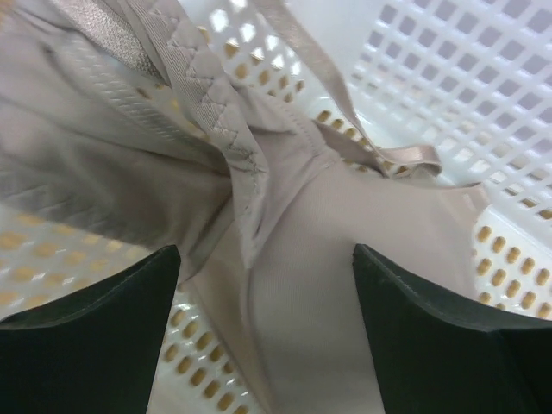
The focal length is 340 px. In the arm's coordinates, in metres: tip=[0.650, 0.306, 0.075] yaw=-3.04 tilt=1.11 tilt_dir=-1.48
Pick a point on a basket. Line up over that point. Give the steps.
Basket: at (451, 75)
Where the gripper would land: (264, 253)
Offset right in the image ≈ 0.088 m
Offset up in the image ≈ 0.080 m
Image right, in the arm's axes = (cos(yaw), sin(yaw)) = (cos(-3.04), sin(-3.04)) = (-0.995, -0.101)
Image up, in the arm's axes = (-sin(yaw), cos(yaw)) = (0.101, -0.995)
Move = offset right * image right + offset up * image up = 0.088 * (-0.995, -0.101) + 0.080 * (0.101, -0.995) = (-0.079, -0.088) m
Target = tip + move = (0.650, 0.306) + (-0.079, -0.088) = (0.571, 0.218) m
Length of the move = sqrt((-0.079)^2 + (-0.088)^2) = 0.118 m
Lined up to begin with (within 0.02 m)? 0.118 >= 0.02, so no
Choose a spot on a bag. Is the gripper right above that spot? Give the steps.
Bag: at (272, 316)
Where the gripper would land: (264, 253)
Offset right in the image ≈ 0.003 m
Offset up in the image ≈ -0.026 m
Image right, in the arm's axes = (cos(yaw), sin(yaw)) = (cos(-3.04), sin(-3.04)) = (-0.995, -0.101)
Image up, in the arm's axes = (-sin(yaw), cos(yaw)) = (0.101, -0.995)
Move = offset right * image right + offset up * image up = 0.003 * (-0.995, -0.101) + (-0.026) * (0.101, -0.995) = (-0.006, 0.026) m
Target = tip + move = (0.650, 0.306) + (-0.006, 0.026) = (0.644, 0.332) m
Length of the move = sqrt((-0.006)^2 + 0.026^2) = 0.027 m
Lined up (within 0.02 m)? 0.027 >= 0.02, so no
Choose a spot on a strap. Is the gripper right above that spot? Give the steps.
Strap: at (423, 155)
Where the gripper would land: (264, 253)
Offset right in the image ≈ 0.084 m
Offset up in the image ≈ 0.053 m
Image right, in the arm's axes = (cos(yaw), sin(yaw)) = (cos(-3.04), sin(-3.04)) = (-0.995, -0.101)
Image up, in the arm's axes = (-sin(yaw), cos(yaw)) = (0.101, -0.995)
Move = offset right * image right + offset up * image up = 0.084 * (-0.995, -0.101) + 0.053 * (0.101, -0.995) = (-0.078, -0.061) m
Target = tip + move = (0.650, 0.306) + (-0.078, -0.061) = (0.572, 0.245) m
Length of the move = sqrt((-0.078)^2 + (-0.061)^2) = 0.099 m
Lined up (within 0.02 m)? 0.099 >= 0.02, so no
